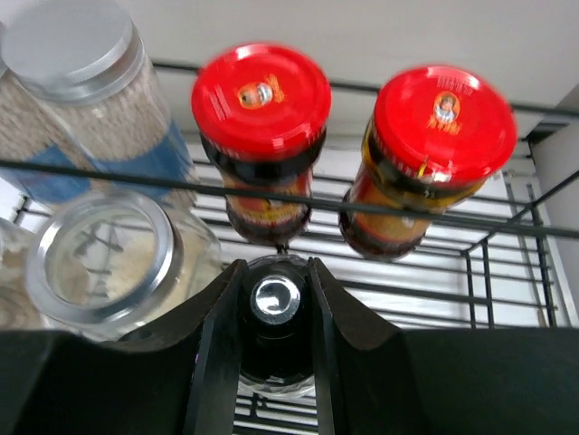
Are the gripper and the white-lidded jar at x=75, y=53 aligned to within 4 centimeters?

No.

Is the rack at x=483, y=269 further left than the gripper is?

No.

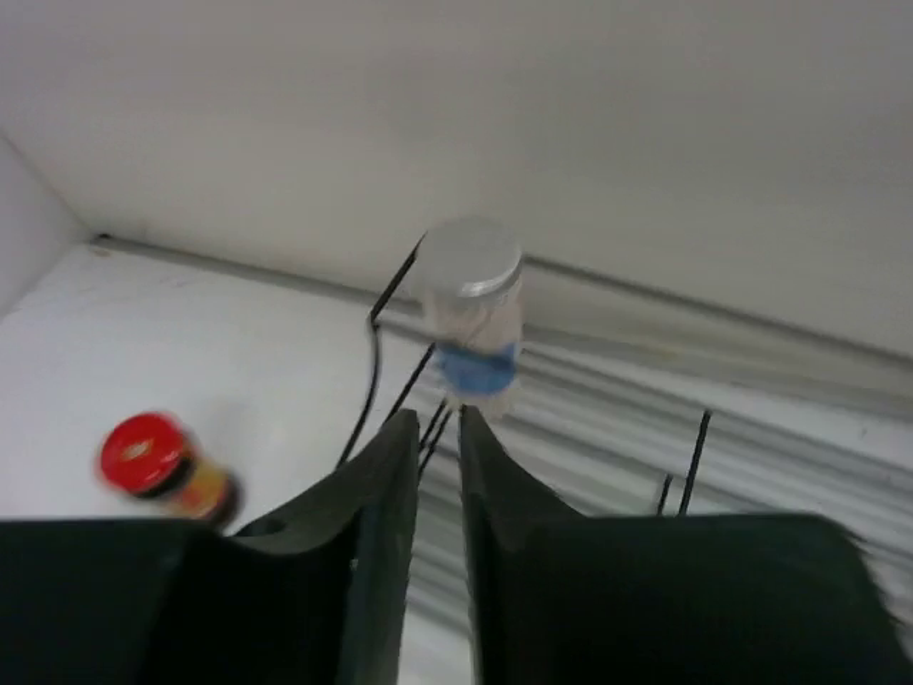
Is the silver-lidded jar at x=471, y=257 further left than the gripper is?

No.

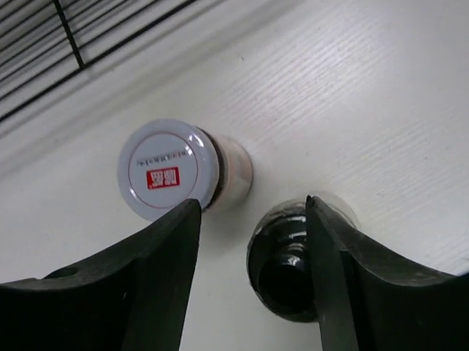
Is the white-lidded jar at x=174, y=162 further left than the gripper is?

Yes.

